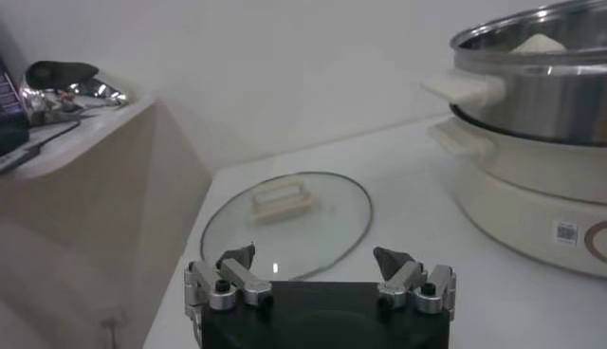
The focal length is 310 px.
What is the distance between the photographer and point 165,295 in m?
0.42

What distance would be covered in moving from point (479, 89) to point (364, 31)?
0.41 metres

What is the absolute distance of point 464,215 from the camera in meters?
0.42

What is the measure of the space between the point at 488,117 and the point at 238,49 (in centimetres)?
49.3

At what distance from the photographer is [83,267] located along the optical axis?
85.6cm

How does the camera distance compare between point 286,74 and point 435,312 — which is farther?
point 286,74

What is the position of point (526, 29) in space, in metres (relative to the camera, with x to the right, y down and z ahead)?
(0.292, -0.192, 0.406)

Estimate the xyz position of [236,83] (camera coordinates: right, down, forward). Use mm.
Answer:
(-144, -194, 659)

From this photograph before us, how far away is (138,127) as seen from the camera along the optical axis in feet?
2.26

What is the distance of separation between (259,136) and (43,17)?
460 mm

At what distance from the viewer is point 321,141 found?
72.9 cm

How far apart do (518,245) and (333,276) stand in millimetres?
208

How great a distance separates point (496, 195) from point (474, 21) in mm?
460

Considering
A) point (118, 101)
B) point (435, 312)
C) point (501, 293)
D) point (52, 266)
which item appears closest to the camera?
point (435, 312)

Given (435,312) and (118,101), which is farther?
(118,101)

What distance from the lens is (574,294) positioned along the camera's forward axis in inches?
11.61

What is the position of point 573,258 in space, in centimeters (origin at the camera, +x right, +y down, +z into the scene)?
(25.8, 7.9, 29.7)

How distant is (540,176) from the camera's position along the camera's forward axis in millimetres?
284

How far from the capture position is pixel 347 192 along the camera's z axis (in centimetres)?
52.8

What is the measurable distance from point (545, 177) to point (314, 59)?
0.48 m

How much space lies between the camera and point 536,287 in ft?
1.01

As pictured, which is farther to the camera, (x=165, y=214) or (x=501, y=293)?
(x=165, y=214)

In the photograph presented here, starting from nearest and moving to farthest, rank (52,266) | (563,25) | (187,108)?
(563,25) → (187,108) → (52,266)
